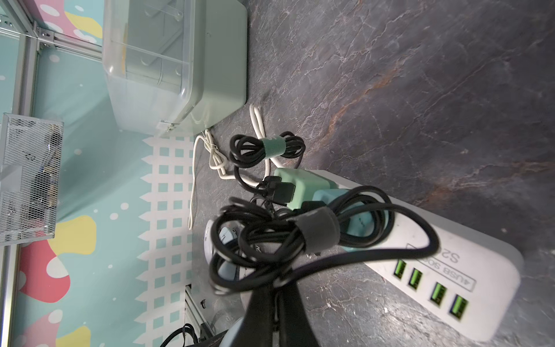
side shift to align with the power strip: 11cm right
